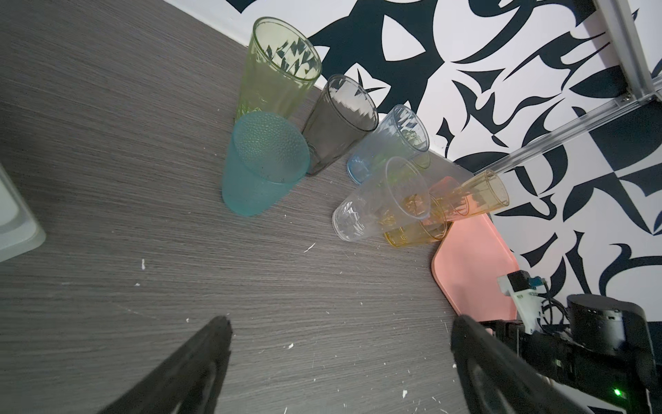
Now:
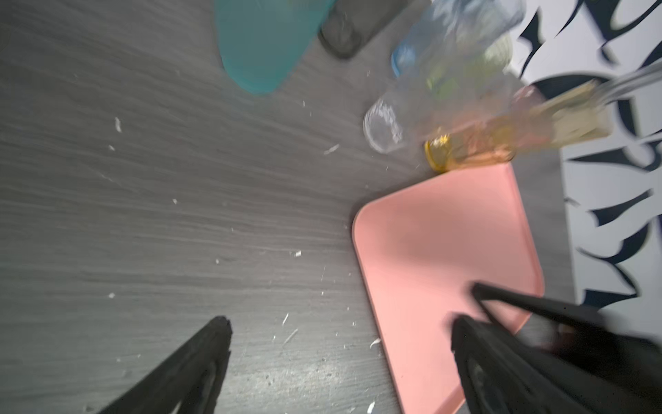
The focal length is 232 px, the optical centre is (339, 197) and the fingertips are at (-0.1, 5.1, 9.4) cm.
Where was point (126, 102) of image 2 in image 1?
[150, 244]
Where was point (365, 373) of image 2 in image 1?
out of view
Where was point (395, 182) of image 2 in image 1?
[363, 264]
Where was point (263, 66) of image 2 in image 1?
[259, 204]
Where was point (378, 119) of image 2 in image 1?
[343, 216]
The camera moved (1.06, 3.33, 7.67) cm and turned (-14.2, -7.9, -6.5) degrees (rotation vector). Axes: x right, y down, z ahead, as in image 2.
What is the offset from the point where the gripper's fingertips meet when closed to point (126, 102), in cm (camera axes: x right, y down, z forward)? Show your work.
Same point in image 1: (150, 244)
Lens distortion: small
With the camera's turn undone = (150, 244) rotated by (14.2, 7.9, 6.5) degrees = (199, 167)
Disparity in x = 199 - 126 = 73 px
Pixels from centre = 199 - 339 = -140 px
Depth = (focal length * move right - pixels from centre * move ahead) / disparity = (232 * 1.06 - (-140) * 7.67) / 73 = (245.92 - (-1073.8)) / 73 = 1319.72 / 73 = 18.1 cm
Right of the camera ~ -16.7 cm
Down from the camera ~ -7.0 cm
From the fingertips = (right, down, depth) - fingertips = (-16.7, -7.0, 18.1) - (-0.1, 5.1, 9.4) = (-16.6, -12.1, 8.7) cm
If I closed now, would that point be between the fingertips? no
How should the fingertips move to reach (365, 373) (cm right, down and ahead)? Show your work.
Same point in image 1: out of view, so can't triangulate
Estimated depth ~ 25.4 cm
Right of the camera ~ 2.9 cm
Down from the camera ~ 18.1 cm
From the fingertips = (right, down, depth) - fingertips = (2.9, 18.1, 25.4) - (-0.1, 5.1, 9.4) = (3.0, 13.0, 16.0) cm
If I closed now, would that point be between the fingertips? no
